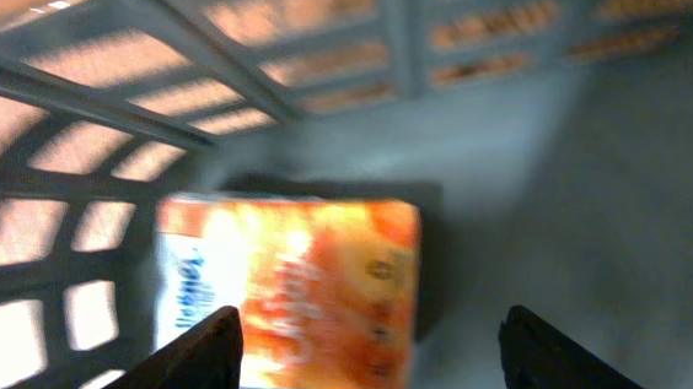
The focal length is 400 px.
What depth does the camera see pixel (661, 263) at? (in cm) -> Looks like 11.1 cm.
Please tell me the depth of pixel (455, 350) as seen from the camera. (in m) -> 0.123 m or so.
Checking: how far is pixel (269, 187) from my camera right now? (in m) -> Close to 0.136 m.
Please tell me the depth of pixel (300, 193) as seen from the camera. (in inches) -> It's 5.3 in away.
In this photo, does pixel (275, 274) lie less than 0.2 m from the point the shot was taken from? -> yes
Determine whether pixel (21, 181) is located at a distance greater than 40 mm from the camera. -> yes
